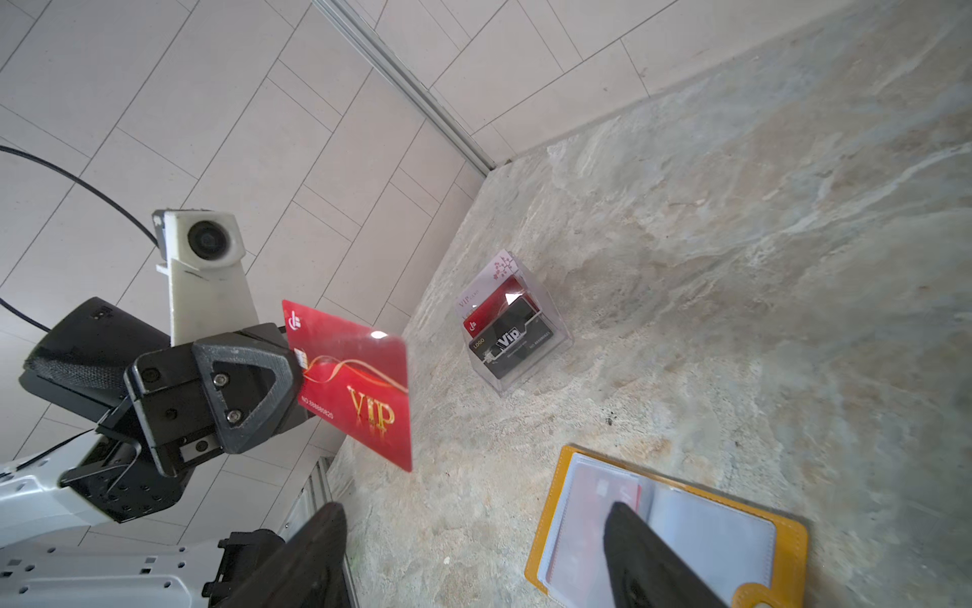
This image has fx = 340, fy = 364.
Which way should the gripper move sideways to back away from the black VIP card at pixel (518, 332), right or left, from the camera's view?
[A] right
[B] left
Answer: [B]
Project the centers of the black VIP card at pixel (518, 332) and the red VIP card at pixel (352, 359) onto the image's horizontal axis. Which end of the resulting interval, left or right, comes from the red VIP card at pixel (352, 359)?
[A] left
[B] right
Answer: [A]
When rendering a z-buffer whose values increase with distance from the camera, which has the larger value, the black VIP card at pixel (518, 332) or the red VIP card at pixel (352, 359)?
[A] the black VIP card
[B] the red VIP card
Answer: [A]
